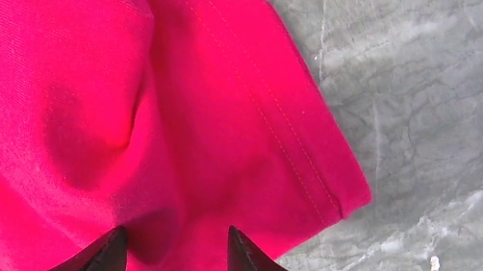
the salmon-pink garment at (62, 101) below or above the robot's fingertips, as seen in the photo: Above.
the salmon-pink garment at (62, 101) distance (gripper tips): 2.6 inches.
